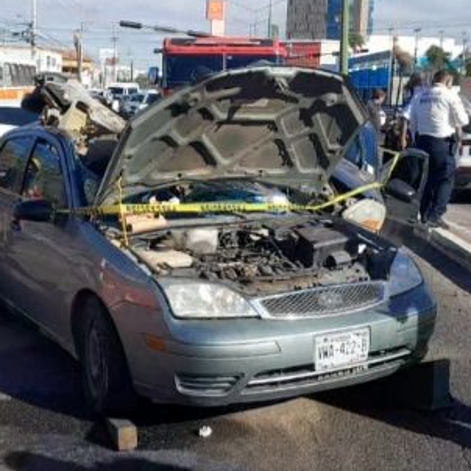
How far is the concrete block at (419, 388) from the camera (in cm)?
510.2
